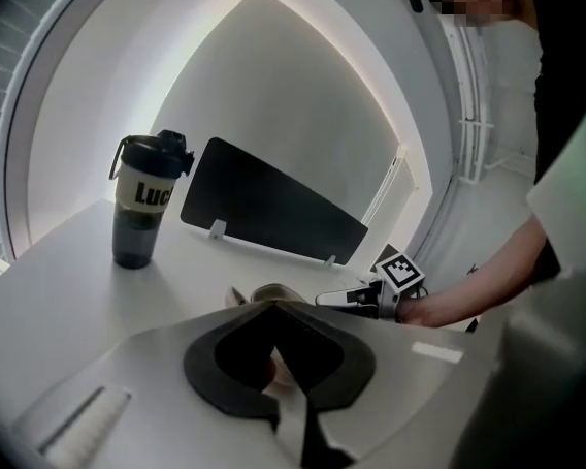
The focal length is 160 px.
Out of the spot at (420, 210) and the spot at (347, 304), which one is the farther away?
The spot at (420, 210).
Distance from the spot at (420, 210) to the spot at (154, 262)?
220.3 centimetres.
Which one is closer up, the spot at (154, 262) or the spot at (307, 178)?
The spot at (154, 262).
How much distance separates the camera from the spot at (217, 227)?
40.6 centimetres.
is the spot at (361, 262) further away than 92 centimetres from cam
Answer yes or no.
Yes.
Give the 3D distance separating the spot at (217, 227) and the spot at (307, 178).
49.7 centimetres.
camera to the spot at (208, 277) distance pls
27.5 centimetres.
